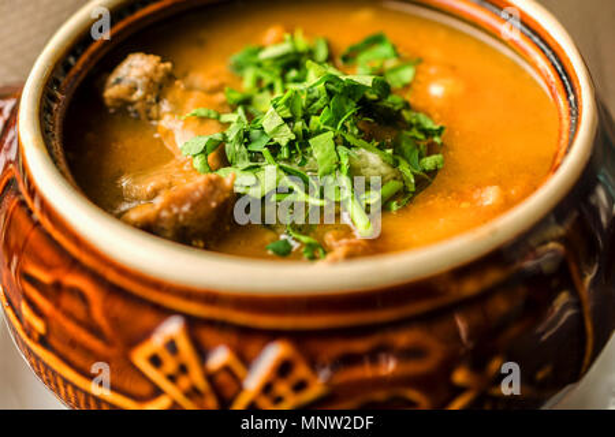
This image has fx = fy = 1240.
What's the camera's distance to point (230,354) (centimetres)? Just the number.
21.0
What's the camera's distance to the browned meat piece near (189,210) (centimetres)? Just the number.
23.7
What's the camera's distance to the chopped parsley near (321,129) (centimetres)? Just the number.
25.5
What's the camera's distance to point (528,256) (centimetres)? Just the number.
21.6
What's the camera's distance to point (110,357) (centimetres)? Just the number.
21.8
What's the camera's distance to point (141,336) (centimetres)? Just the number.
21.3
